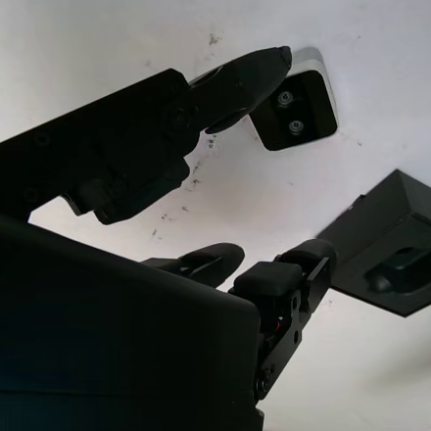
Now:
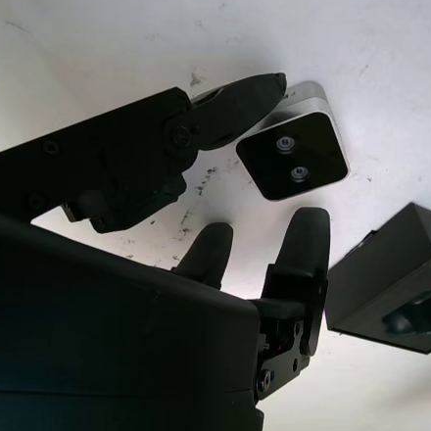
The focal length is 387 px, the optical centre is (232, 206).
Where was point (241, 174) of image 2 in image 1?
[248, 132]
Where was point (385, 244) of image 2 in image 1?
[371, 206]
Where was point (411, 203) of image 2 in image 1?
[397, 169]
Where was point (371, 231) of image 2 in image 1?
[360, 195]
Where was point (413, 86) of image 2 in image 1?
[398, 57]
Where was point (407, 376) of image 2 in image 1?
[393, 354]
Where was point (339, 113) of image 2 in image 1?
[334, 77]
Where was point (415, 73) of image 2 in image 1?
[400, 46]
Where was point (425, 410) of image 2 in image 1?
[410, 395]
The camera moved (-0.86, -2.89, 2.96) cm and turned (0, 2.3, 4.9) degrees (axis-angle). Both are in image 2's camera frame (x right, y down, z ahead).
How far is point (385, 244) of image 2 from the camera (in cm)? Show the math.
In image 1: (371, 206)
Lens distortion: small
Without the rotation = (371, 206) rotated by (0, -2.3, -4.9) degrees = (353, 195)
Shift in y = 195 − 244 = -49 px
Pixels from centre = 195 − 206 = -11 px
Depth = (focal length × move down − pixels from centre × move ahead) ÷ shift = (387 × (-2.89) − (-11) × 2.96) ÷ (-49) = (-1118.43 − (-32.56)) ÷ (-49) = -1085.87 ÷ (-49) = 22.2 cm
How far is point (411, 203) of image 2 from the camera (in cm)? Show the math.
In image 1: (397, 169)
Lens distortion: small
Without the rotation = (397, 169) rotated by (0, -2.3, -4.9) degrees = (375, 157)
Shift in y = 157 − 203 = -46 px
Pixels from centre = 157 − 206 = -49 px
Depth = (focal length × move down − pixels from centre × move ahead) ÷ shift = (387 × (-2.89) − (-49) × 2.96) ÷ (-46) = (-1118.43 − (-145.04)) ÷ (-46) = -973.39 ÷ (-46) = 21.2 cm
